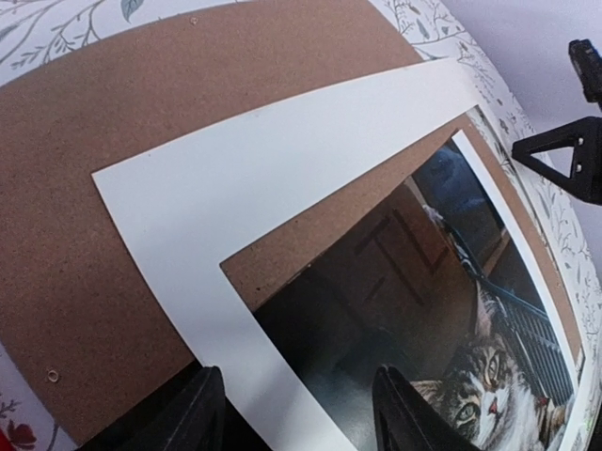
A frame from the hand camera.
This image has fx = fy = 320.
> Does reaching the brown backing board at x=82, y=317 mean moving the hand left or right?
[A] right
[B] left
B
> Across and up/down, how far is the white strip at x=191, y=201 from where the TCP is pointing?
[A] 2 inches left / 2 inches down
[B] 2 inches right / 2 inches up
[C] 2 inches left / 2 inches up
[D] 2 inches right / 2 inches down
C
> Does the cat at x=483, y=396 appear on the left or right relative to the tool tip?
[A] right
[B] left
A
> Which direction, up or down in its own view, must the hand go to point right at the cat at x=483, y=396?
[A] down
[B] up
A
> How far ahead of the fingertips, along the gripper's axis, is the cat at x=483, y=396? Answer in inches.
1 inch
> Advance the TCP 0.7 inches along its approach direction: would it remain short of the white strip at x=191, y=201?
[A] No
[B] Yes
B
